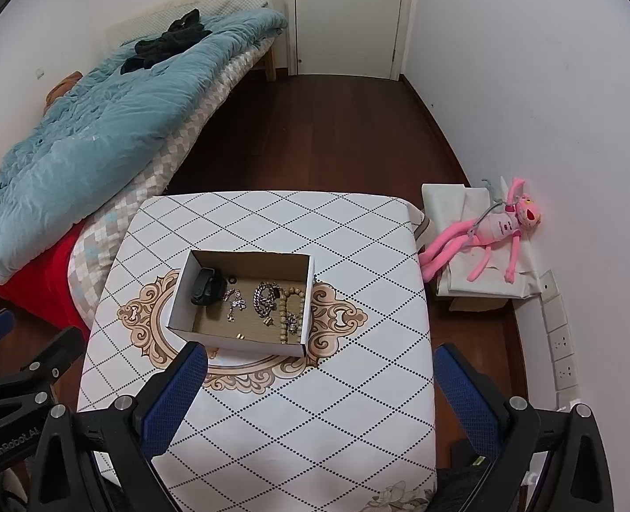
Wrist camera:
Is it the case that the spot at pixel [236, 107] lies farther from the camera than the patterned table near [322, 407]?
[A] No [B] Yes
B
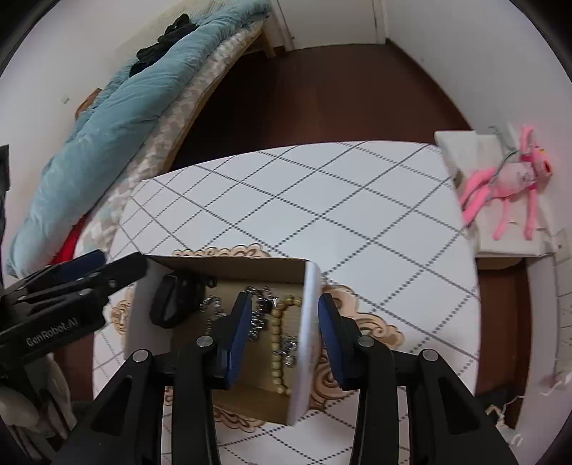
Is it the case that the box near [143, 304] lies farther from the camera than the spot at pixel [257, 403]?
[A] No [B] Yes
B
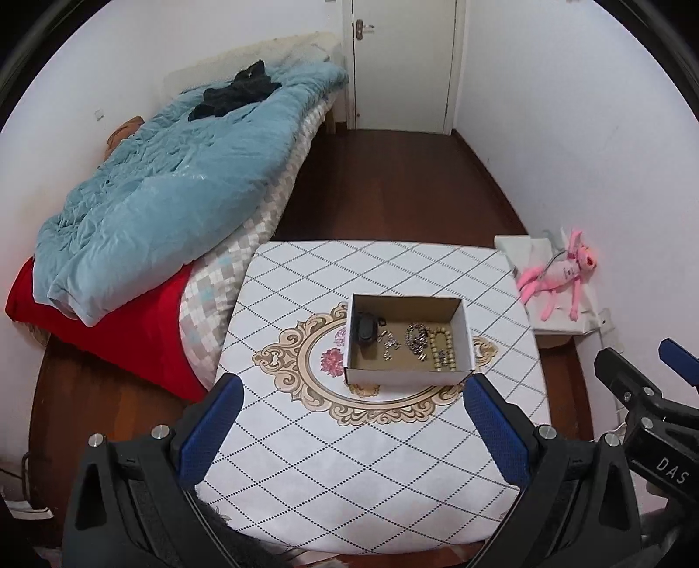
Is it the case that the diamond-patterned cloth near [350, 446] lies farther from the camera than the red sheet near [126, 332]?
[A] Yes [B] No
B
